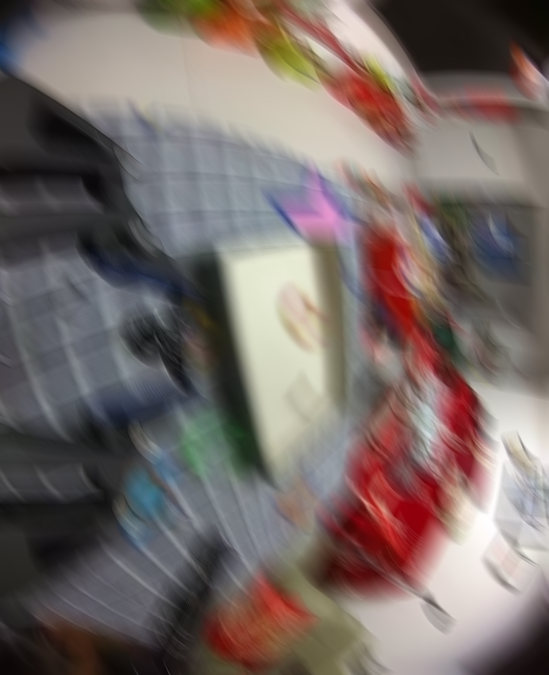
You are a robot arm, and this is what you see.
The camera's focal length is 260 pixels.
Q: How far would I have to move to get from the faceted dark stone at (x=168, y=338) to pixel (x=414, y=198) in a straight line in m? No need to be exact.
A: The distance is about 0.92 m.
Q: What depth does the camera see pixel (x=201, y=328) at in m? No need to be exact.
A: The depth is 0.25 m.
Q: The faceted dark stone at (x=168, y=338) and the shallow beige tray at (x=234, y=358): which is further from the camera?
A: That would be the shallow beige tray.
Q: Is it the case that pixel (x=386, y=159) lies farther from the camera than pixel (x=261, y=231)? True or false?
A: True.
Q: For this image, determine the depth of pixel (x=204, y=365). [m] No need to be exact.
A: About 0.26 m.
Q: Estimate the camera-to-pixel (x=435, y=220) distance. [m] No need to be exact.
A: Close to 3.89 m.
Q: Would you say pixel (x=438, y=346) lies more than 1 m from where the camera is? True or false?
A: True.
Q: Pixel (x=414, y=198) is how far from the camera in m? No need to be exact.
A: I'd estimate 0.67 m.
